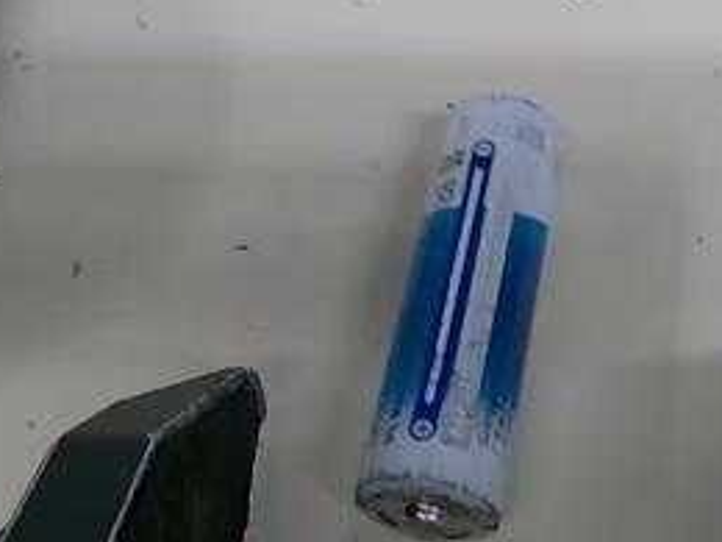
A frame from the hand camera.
Input: Estimate the camera's range to pixel [392, 343]. (Unit: cm) Digits only.
Output: 11.0
Input: What depth would a depth sensor at the camera report for pixel [479, 84], in cm? Digits only.
Output: 13.5
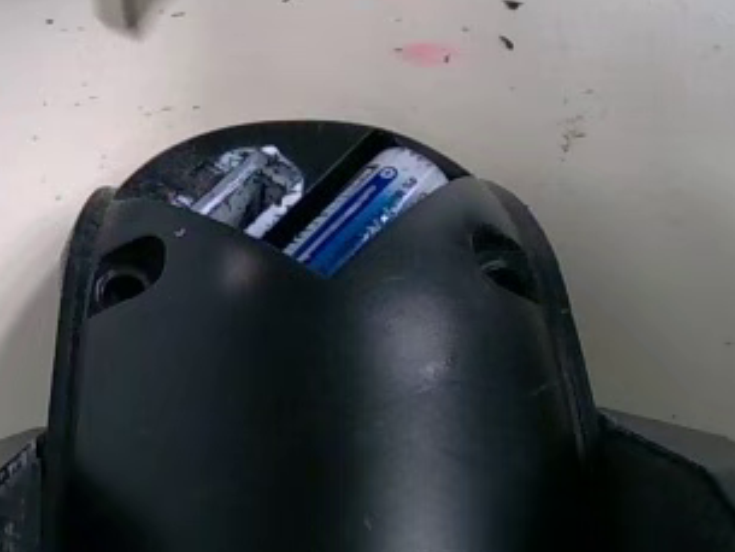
Input: Estimate the camera's range to pixel [51, 198]. (Unit: cm) Digits only.
Output: 13.5
Input: What depth would a depth sensor at the camera report for pixel [247, 309], in cm? Digits only.
Output: 9.5
